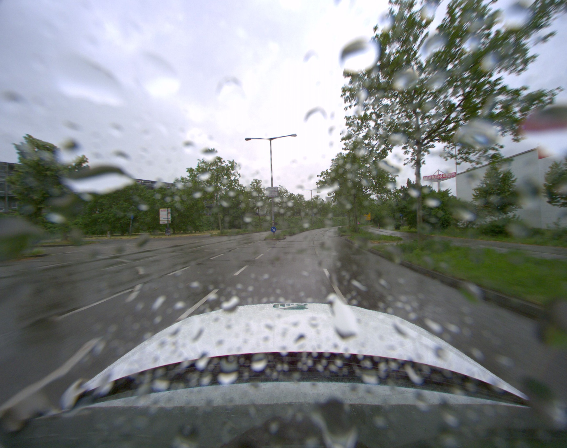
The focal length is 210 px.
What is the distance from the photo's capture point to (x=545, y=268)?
5.33m

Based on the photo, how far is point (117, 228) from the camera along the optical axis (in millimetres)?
39734

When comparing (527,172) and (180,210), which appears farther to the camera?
(180,210)

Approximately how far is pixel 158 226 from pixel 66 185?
2048 centimetres

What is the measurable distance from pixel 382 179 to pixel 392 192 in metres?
1.75

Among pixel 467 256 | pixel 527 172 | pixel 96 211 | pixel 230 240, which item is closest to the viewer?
pixel 467 256

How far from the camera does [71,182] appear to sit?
17.9 m

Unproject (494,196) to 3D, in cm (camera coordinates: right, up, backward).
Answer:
(2193, 271, -2252)

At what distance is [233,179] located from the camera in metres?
30.2

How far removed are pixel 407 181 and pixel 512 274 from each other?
45.4 meters

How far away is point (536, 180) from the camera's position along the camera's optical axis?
23329 mm

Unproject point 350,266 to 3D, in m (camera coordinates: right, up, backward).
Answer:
(2.16, -1.50, -7.33)

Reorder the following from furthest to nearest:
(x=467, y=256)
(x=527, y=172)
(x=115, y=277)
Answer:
(x=527, y=172) → (x=467, y=256) → (x=115, y=277)

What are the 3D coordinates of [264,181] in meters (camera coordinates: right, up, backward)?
(-2.24, 4.01, -21.01)

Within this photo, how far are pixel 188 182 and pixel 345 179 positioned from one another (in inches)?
790

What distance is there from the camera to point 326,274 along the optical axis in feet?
20.6

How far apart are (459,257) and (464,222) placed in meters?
14.4

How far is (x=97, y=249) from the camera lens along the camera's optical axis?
14.0 metres

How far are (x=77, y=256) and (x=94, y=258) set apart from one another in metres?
1.59

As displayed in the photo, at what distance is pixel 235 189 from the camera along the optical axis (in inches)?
1079

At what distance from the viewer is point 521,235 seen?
12.6 meters

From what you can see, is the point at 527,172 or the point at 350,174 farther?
the point at 527,172

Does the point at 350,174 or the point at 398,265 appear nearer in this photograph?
the point at 398,265
